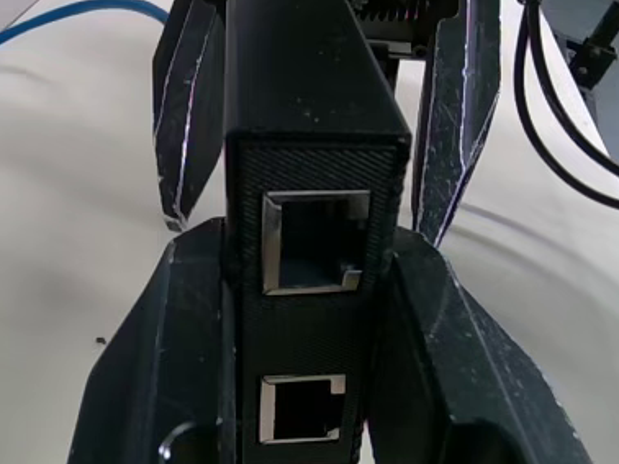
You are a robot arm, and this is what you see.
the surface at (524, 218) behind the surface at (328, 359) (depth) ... 276 mm.
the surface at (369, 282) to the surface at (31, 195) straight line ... 220 mm.
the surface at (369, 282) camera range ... 79 mm.
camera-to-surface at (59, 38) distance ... 349 mm.
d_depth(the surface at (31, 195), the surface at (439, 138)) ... 139 mm.
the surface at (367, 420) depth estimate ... 87 mm.
